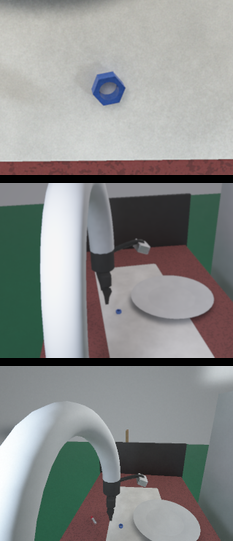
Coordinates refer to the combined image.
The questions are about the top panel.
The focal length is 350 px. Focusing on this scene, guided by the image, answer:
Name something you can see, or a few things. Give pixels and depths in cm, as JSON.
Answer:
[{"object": "nut", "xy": [112, 96], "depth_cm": 19.9}]

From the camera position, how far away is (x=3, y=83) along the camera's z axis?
7.50 inches

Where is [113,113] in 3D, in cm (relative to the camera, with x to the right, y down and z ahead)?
(-0.2, 1.6, 20.8)

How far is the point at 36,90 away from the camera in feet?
0.64

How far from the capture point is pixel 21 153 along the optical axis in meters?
0.21

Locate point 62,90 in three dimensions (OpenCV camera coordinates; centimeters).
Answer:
(-3.1, 0.2, 19.8)

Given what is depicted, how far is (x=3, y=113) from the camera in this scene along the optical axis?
197mm

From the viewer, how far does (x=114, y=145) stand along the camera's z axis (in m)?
0.22

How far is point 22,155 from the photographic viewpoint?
0.686 ft

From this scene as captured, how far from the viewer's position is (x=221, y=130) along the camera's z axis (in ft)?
0.74

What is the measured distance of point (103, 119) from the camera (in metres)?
0.21
